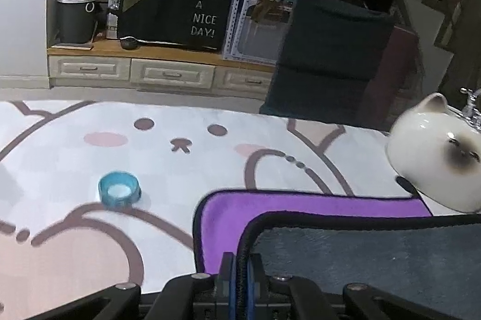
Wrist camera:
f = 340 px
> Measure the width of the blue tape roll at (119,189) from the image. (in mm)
38
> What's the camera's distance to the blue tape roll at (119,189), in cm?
30.6
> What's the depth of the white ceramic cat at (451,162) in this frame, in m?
0.379
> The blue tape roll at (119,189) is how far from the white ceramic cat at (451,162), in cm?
38.8
